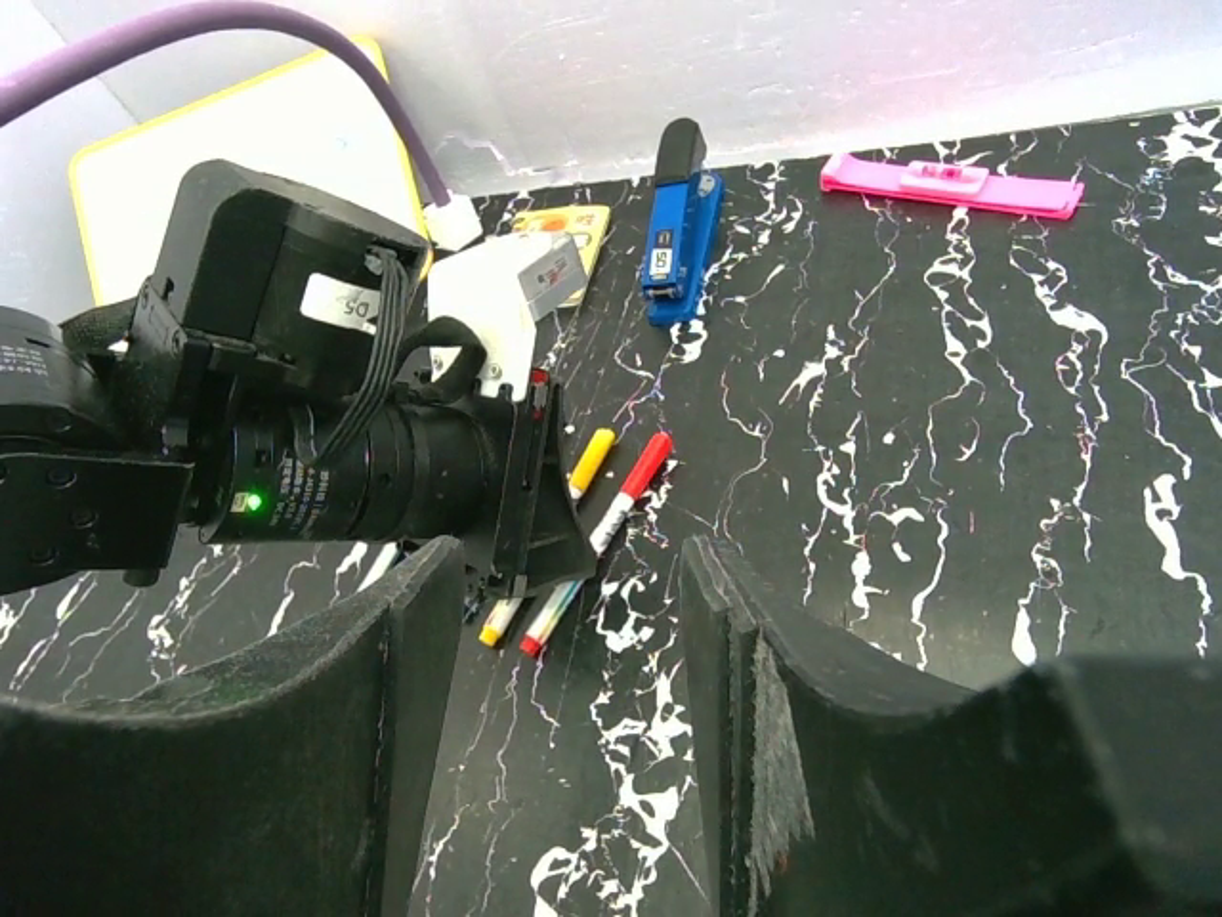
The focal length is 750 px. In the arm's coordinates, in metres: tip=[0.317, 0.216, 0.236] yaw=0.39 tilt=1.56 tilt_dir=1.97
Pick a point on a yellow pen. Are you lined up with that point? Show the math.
Yellow pen: at (589, 461)
Where the gripper would land, going straight down: (765, 812)
Offset right in the image ~ -0.072 m
Offset up in the image ~ 0.195 m
Image right, in the arm's axes = (cos(yaw), sin(yaw)) = (cos(0.39), sin(0.39)) = (0.925, 0.380)
Image up, in the arm's axes = (-sin(yaw), cos(yaw)) = (-0.380, 0.925)
Move = offset right * image right + offset up * image up = -0.072 * (0.925, 0.380) + 0.195 * (-0.380, 0.925) = (-0.141, 0.153) m
Target = tip + move = (0.317, 0.216) + (-0.141, 0.153) = (0.176, 0.369) m
Distance to move = sqrt((-0.141)**2 + 0.153**2) = 0.208 m
Lined up (within 0.02 m)? 0.208 >= 0.02, so no
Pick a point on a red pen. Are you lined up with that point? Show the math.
Red pen: at (634, 480)
Where the gripper would land, going straight down: (765, 812)
Offset right in the image ~ -0.045 m
Offset up in the image ~ 0.173 m
Image right, in the arm's axes = (cos(yaw), sin(yaw)) = (cos(0.39), sin(0.39)) = (0.925, 0.380)
Image up, in the arm's axes = (-sin(yaw), cos(yaw)) = (-0.380, 0.925)
Move = offset right * image right + offset up * image up = -0.045 * (0.925, 0.380) + 0.173 * (-0.380, 0.925) = (-0.107, 0.143) m
Target = tip + move = (0.317, 0.216) + (-0.107, 0.143) = (0.210, 0.359) m
Distance to move = sqrt((-0.107)**2 + 0.143**2) = 0.179 m
Lined up (within 0.02 m)? 0.179 >= 0.02, so no
